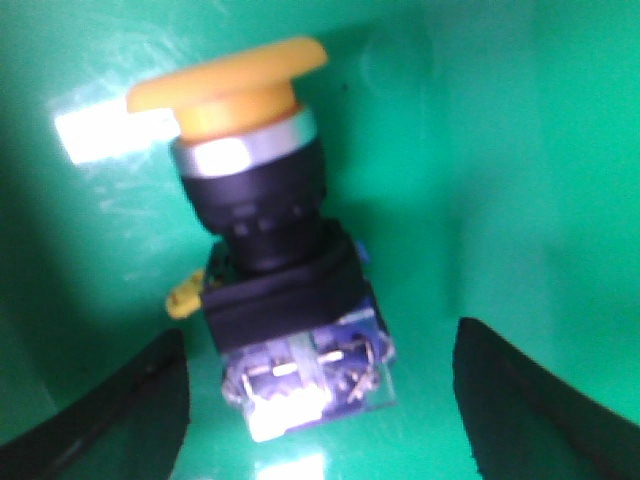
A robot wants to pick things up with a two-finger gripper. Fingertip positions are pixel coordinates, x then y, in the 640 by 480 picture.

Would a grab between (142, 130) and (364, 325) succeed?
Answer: No

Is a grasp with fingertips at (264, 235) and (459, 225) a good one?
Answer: No

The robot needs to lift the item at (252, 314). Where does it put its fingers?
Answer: [[111, 267], [407, 208]]

